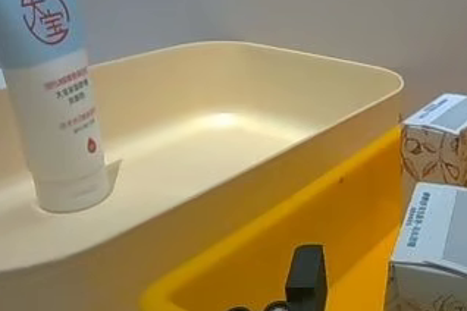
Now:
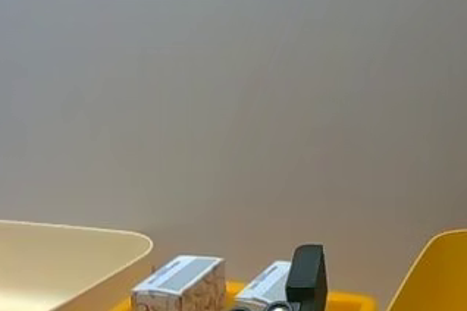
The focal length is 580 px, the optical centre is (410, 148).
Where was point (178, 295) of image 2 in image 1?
[455, 135]
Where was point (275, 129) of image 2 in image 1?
out of view
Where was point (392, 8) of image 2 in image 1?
out of view
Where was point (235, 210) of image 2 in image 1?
out of view
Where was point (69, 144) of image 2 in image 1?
out of view
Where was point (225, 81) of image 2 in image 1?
out of view
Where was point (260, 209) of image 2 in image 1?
out of view
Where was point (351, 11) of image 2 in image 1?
out of view
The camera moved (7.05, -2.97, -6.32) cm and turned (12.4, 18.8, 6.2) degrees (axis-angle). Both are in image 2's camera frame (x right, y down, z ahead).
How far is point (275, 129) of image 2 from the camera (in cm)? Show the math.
In image 1: out of view, so can't triangulate
Depth ≈ 48.7 cm
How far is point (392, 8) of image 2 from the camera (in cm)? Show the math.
In image 1: out of view, so can't triangulate
Depth ≈ 44.9 cm
